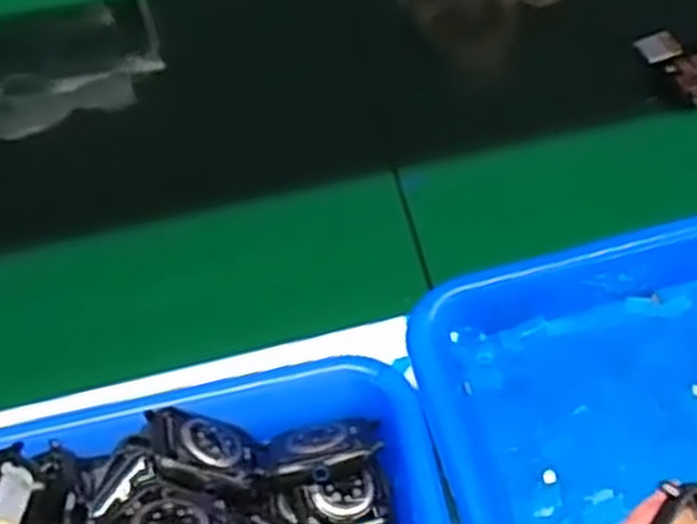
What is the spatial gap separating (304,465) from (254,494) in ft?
0.09

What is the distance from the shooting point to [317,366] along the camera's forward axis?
380 mm

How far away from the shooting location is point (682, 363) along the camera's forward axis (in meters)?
0.37

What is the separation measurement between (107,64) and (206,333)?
0.753 ft

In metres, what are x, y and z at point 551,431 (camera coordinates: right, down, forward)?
(0.086, 0.072, 0.367)

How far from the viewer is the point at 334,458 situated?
1.123 ft

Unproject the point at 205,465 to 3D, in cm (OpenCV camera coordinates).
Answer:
(-5.3, 7.8, 34.6)

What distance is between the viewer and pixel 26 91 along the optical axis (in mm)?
759

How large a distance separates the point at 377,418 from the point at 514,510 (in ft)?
0.22

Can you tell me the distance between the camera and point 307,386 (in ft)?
1.24

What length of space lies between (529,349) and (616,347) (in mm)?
39

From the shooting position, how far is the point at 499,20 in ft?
3.70

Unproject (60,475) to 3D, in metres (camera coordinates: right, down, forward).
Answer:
(-0.106, 0.082, 0.354)

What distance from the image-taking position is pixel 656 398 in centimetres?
36.6

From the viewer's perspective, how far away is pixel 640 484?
13.44 inches

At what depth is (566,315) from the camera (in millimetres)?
400
